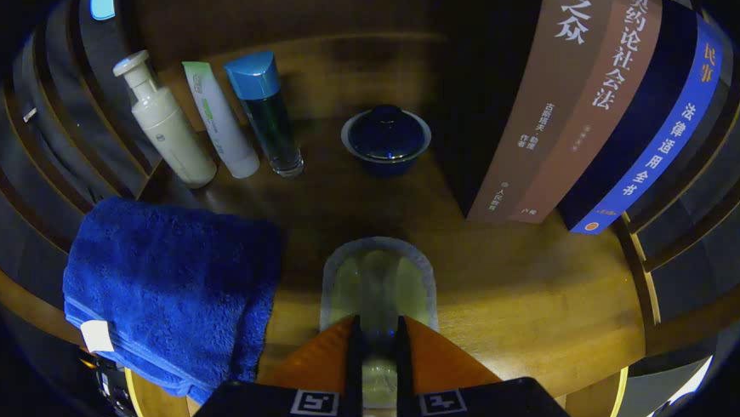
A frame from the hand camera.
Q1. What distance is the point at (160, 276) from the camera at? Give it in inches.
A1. about 5.5 inches

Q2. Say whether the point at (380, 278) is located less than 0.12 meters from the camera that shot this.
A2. no

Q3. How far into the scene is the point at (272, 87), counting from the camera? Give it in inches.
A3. about 6.8 inches

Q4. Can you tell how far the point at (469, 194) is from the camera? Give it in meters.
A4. about 0.214 meters

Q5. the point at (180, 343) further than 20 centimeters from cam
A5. no

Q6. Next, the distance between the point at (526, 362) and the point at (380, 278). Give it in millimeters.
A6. about 137 millimeters

